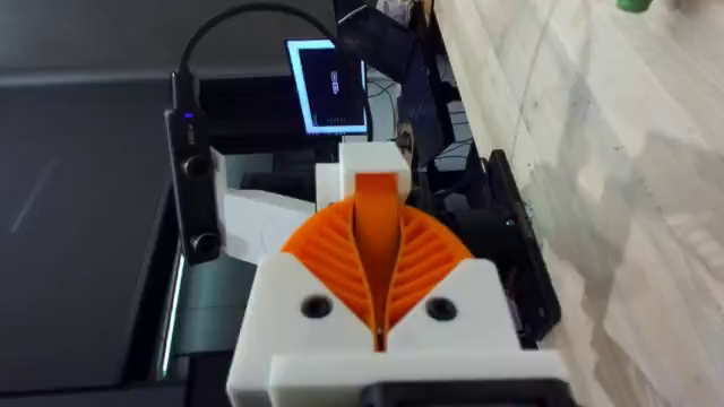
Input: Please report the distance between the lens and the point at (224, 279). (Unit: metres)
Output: Roughly 4.000 metres from the viewpoint.
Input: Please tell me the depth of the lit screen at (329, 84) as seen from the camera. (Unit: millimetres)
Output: Somewhere near 1771 millimetres.
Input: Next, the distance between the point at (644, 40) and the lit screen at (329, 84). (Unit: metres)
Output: Around 1.619 metres.
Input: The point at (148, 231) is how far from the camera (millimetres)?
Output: I'd estimate 2351 millimetres.
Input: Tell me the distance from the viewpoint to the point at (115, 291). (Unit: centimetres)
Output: I'd say 217.7 centimetres.
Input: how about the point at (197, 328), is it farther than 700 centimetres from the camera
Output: no
